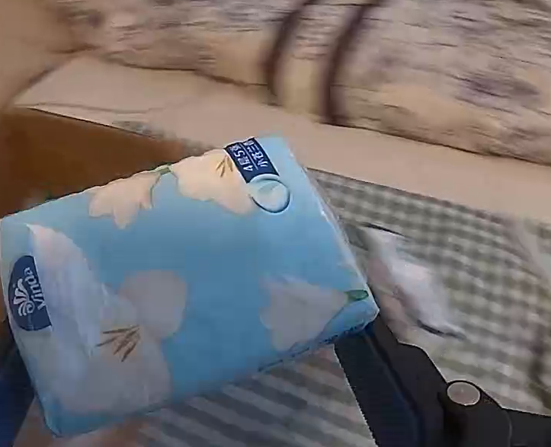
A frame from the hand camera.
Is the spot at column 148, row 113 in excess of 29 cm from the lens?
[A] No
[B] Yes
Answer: B
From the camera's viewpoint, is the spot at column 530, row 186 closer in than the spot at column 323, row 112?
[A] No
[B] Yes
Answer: B
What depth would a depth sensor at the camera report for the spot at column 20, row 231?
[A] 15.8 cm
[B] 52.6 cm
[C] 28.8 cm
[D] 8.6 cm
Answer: D
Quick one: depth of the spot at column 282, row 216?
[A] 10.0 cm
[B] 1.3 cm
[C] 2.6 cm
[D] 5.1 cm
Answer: A
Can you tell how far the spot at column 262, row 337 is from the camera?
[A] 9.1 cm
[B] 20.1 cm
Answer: A
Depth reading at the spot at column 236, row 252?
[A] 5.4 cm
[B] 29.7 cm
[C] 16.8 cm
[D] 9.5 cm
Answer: D
